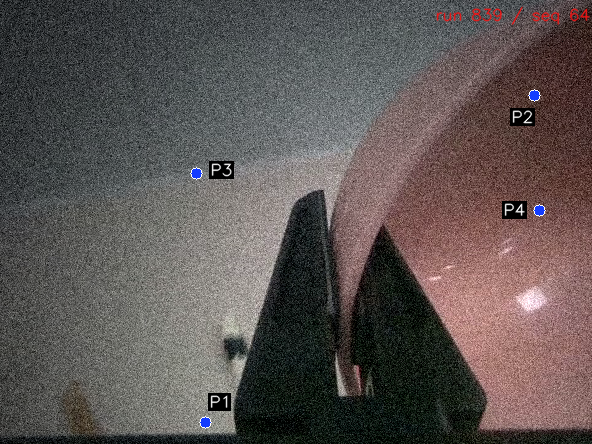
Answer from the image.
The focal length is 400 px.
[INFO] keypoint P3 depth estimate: 66.6 centimeters.
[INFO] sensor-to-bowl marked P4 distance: 14.9 centimeters.
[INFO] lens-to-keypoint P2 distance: 12.4 centimeters.
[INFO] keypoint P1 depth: 35.2 centimeters.
